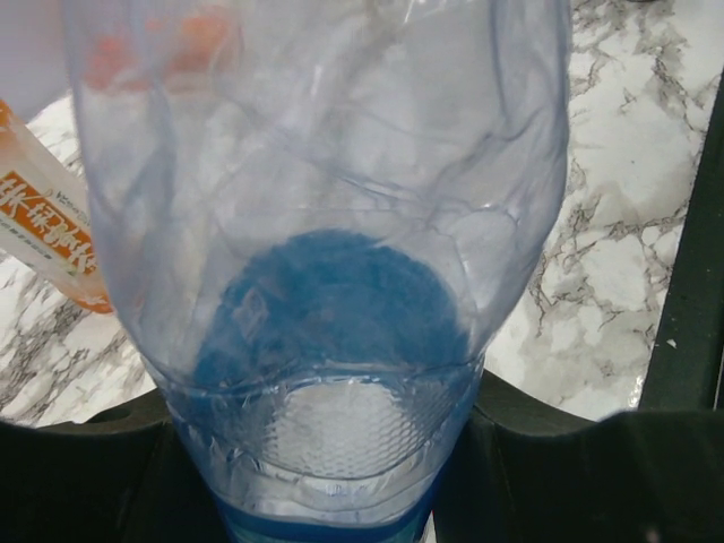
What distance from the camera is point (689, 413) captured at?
3.4 cm

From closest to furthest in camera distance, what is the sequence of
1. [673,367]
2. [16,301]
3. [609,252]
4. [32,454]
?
[32,454] → [673,367] → [609,252] → [16,301]

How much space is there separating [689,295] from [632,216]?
0.07 metres

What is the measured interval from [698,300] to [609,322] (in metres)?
0.06

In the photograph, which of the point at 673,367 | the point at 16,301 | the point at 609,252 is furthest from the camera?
the point at 16,301

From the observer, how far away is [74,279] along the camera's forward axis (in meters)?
0.30

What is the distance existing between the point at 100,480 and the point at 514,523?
2.06 inches

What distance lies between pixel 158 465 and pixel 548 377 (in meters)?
0.24

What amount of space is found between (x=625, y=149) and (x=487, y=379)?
0.33 metres

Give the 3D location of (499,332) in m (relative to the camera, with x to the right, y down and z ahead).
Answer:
(0.084, 0.035, 0.277)

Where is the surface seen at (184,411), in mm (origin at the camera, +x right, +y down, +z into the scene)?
(-32, 24, 78)

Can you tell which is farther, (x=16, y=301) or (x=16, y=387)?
(x=16, y=301)

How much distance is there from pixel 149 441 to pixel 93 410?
0.974 feet

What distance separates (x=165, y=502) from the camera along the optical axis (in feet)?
0.21

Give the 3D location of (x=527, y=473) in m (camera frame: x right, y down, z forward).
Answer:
(0.019, 0.022, 0.050)

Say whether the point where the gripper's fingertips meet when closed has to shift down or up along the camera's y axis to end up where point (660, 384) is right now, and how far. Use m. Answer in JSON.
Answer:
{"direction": "down", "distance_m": 0.042}

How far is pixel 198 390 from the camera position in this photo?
8.9cm

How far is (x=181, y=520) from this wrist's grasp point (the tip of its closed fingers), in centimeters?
8.3

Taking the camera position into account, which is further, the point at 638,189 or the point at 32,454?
the point at 638,189

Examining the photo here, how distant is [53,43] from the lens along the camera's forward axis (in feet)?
1.82

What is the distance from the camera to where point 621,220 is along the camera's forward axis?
1.004 feet

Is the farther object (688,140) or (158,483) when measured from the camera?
(688,140)

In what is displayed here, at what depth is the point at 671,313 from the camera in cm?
26.8

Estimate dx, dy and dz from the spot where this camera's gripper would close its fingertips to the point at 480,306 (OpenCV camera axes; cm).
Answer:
(7.9, 0.0, 13.1)

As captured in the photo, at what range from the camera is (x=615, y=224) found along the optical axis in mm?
305

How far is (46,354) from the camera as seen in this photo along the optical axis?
33.8 centimetres

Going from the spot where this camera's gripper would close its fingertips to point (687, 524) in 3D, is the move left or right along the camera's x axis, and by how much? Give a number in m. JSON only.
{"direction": "right", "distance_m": 0.028}
